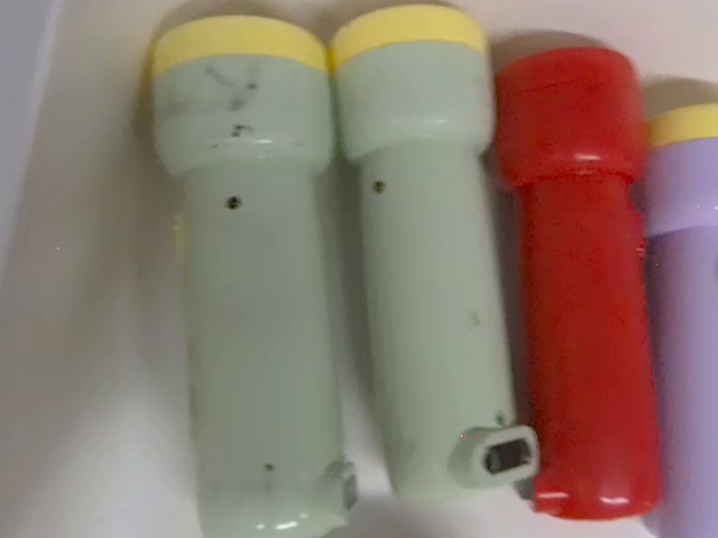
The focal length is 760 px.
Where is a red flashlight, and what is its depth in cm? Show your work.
Location: (568, 94)
Endpoints: (522, 288), (643, 278)
Apparent span = sqrt((643 - 522)**2 + (288 - 278)**2) = 121 px
Real span ~ 3.4 cm
Distance = focal length * real span / apparent span = 760 * 3.4 / 121 = 21.4 cm
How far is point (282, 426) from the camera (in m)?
0.177
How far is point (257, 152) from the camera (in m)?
0.185
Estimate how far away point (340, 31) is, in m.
0.211
